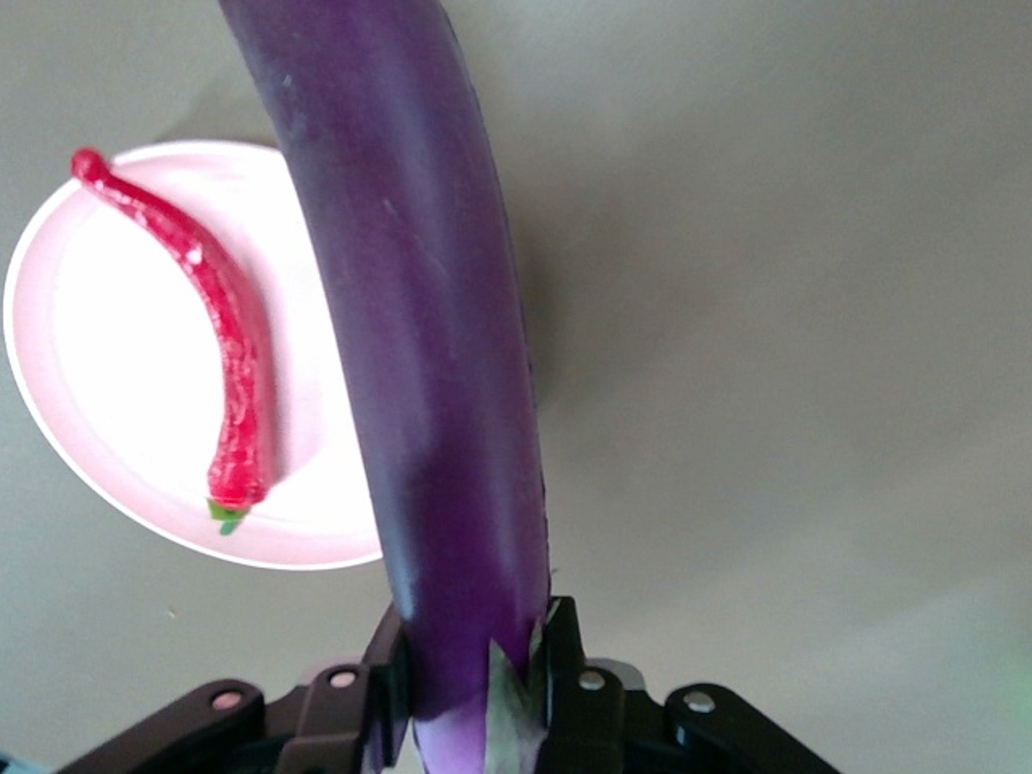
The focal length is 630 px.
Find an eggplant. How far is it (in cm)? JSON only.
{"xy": [363, 84], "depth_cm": 10.2}
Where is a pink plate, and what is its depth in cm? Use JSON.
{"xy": [113, 353], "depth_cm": 27.0}
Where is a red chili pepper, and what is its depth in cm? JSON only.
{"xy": [242, 474], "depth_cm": 27.4}
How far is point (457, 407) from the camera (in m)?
0.116
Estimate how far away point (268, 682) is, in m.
0.392
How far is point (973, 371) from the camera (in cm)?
27.9
